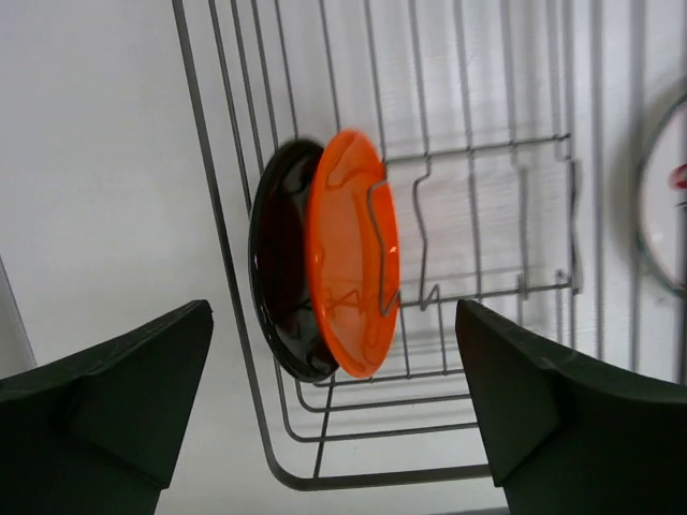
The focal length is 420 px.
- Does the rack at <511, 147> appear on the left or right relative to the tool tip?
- right
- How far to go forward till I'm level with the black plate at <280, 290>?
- About 4.2 centimetres, forward only.
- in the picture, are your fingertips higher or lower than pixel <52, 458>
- The fingertips are higher in the picture.
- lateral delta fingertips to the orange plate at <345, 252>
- It's 0.5 centimetres to the right.
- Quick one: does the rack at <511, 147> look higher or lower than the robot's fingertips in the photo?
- In the photo, the rack at <511, 147> appears higher than the robot's fingertips.
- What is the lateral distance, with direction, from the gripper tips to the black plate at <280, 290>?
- Looks like 2.7 centimetres to the left.
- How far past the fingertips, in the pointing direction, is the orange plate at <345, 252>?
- That'd be 7.2 centimetres.
